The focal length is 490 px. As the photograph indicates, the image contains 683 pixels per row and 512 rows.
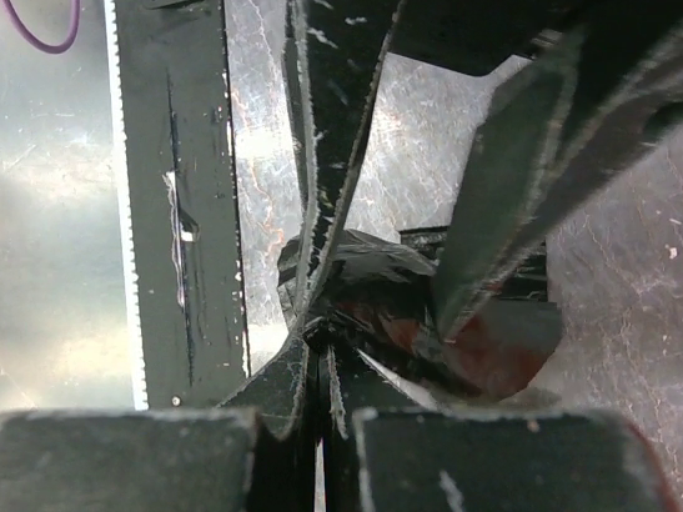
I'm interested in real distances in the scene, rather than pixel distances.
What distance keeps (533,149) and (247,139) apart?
14.97 inches

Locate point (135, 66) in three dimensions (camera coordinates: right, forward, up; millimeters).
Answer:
(-204, 478, 187)

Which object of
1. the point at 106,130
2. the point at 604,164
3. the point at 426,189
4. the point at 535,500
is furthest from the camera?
the point at 106,130

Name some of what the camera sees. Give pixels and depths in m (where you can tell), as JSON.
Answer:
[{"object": "trash bag", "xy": [365, 275]}, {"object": "black base plate", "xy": [171, 212], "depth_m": 0.470}]

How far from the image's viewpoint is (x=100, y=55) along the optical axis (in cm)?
48.8

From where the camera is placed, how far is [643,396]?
37.8 cm

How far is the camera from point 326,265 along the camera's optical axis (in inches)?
4.76

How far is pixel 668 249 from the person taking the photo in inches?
14.69

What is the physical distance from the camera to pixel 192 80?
464 millimetres

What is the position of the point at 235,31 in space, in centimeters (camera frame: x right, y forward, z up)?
(-9.9, 45.3, 20.9)

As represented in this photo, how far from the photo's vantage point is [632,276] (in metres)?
0.379

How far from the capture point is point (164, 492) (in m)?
0.030

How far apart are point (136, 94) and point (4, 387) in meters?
0.355

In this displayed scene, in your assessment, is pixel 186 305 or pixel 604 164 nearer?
pixel 604 164

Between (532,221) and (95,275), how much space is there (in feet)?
1.596

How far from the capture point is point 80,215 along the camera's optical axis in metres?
0.496

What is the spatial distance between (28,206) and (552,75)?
558 millimetres

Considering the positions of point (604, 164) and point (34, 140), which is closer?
point (604, 164)
